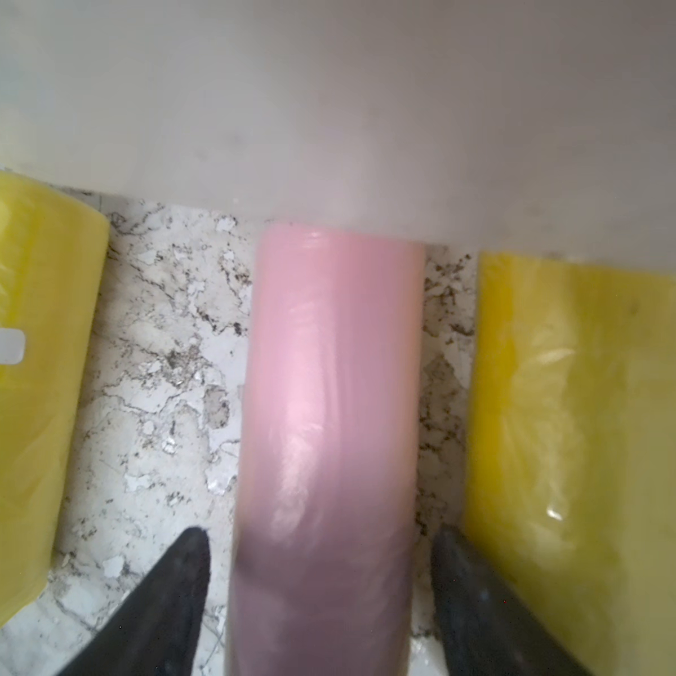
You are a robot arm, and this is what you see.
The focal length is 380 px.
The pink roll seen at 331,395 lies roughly 1.5 inches from the fingertips.
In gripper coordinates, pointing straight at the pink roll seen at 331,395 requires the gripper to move up.
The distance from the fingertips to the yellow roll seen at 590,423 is 2.7 inches.
